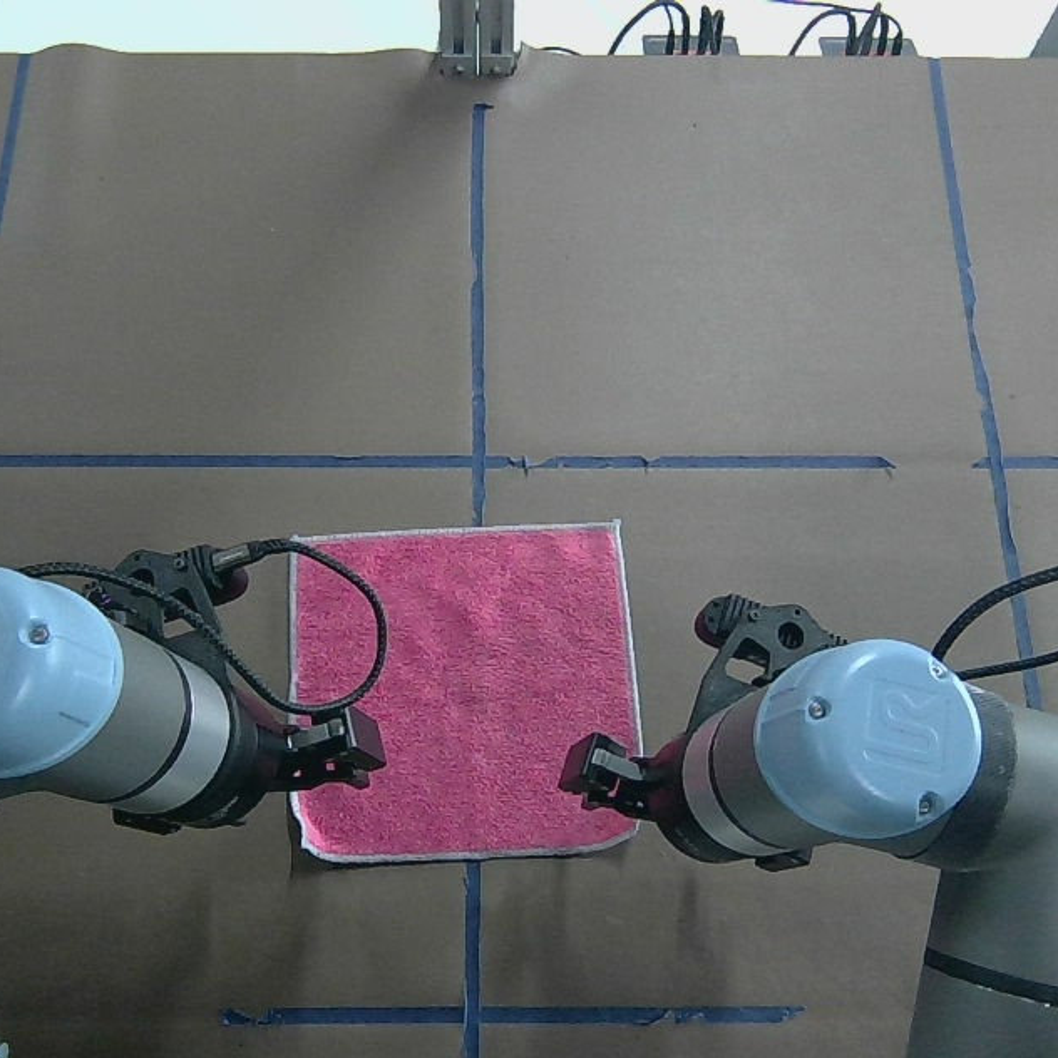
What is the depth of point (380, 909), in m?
0.781
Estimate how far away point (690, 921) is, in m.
0.780
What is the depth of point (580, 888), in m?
0.787
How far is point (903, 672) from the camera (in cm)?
45.7
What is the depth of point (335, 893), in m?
0.786
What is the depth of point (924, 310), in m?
0.948
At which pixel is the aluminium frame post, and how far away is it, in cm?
(476, 39), 99.1 cm
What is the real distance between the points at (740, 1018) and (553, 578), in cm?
32.7
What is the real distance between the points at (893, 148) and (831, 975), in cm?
68.8
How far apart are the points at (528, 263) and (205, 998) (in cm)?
61.2
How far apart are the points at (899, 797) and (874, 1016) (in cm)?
38.2
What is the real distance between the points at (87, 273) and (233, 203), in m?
0.133
